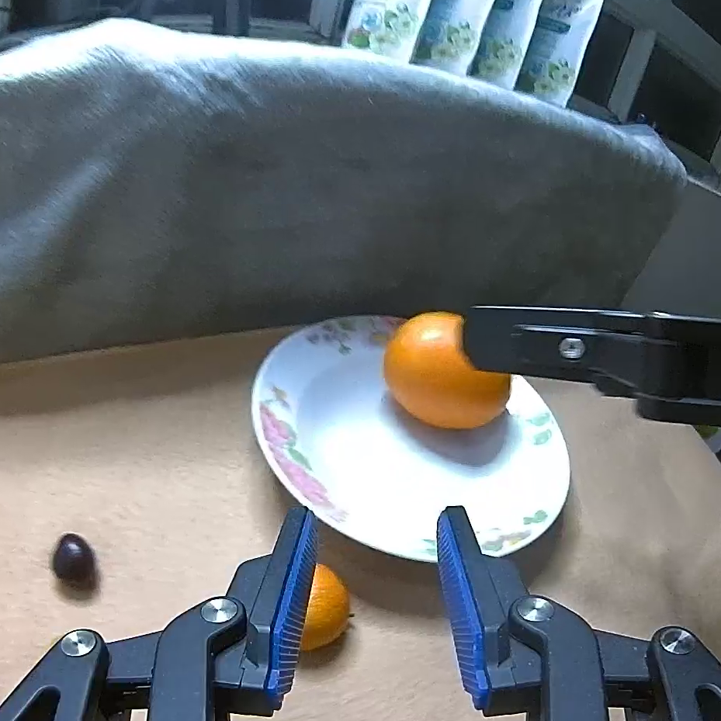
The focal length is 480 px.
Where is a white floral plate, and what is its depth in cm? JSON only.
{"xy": [325, 424], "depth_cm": 26.6}
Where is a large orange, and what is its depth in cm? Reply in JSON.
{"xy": [443, 370], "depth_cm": 24.9}
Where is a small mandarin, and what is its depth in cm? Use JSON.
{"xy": [327, 608], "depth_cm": 17.4}
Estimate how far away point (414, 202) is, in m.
0.276
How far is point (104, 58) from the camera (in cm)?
15.5
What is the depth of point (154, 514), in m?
0.211
